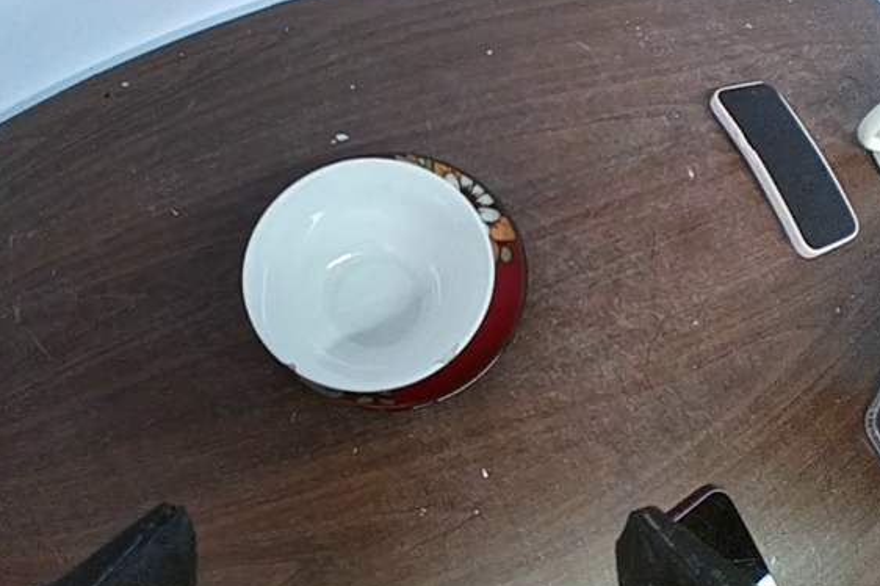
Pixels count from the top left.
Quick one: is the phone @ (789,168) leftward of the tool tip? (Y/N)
N
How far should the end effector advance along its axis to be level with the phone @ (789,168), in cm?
26.6 cm
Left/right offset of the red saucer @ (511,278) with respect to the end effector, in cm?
5.8 cm to the right
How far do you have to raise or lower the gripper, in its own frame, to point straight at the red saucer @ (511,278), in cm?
3.7 cm down
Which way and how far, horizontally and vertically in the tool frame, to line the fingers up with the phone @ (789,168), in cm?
29.1 cm to the right, 2.5 cm up
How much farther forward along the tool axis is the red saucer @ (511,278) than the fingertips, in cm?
20.1 cm
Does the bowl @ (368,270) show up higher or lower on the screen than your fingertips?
higher
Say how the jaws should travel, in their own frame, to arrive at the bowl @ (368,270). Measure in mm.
22 mm to the left, 32 mm down, 199 mm forward
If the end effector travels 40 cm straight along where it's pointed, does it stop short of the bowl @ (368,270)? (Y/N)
N
